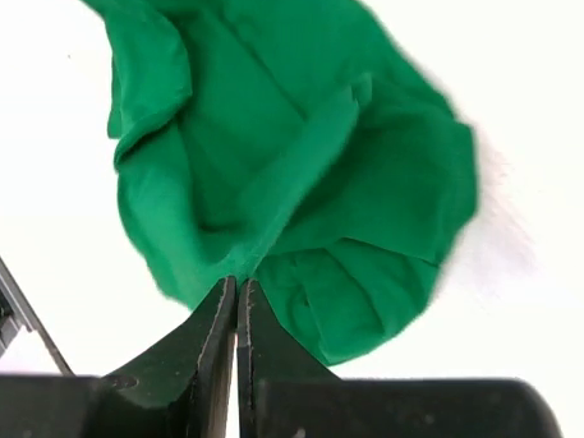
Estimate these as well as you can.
**Question:** Give the depth of pixel (182, 335) relative to the camera. In centimetres, please.
**Answer:** 9.8

**Question:** What's the extra depth of pixel (12, 266) beyond pixel (318, 422)? In centimetres, please.
**Answer:** 46.2

**Question:** Estimate how far from the lens pixel (421, 12) is. In centimetres, please.
**Answer:** 33.6

**Question:** Tell me if pixel (245, 203) is beyond 10 cm from the camera. Reply YES or NO.
**Answer:** YES

**Question:** Which sits closer to the camera, pixel (100, 293) or pixel (157, 67), in this frame?
**Answer:** pixel (157, 67)

